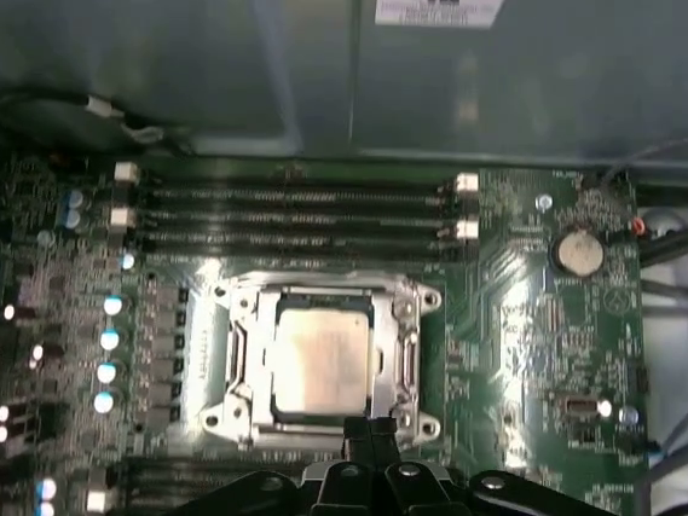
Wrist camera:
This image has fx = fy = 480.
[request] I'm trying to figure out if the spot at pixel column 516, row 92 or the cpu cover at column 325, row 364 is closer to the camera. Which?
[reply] That's the spot at pixel column 516, row 92.
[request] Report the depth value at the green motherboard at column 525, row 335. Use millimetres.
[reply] It's about 214 mm away.
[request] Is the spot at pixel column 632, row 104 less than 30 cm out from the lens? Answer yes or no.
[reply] Yes.
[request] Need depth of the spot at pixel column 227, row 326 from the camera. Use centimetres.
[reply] Looks like 21.1 cm.
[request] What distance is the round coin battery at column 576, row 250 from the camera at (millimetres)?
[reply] The camera is 213 mm from the round coin battery at column 576, row 250.
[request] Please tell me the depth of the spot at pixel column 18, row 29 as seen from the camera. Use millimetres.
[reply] I'd say 134 mm.
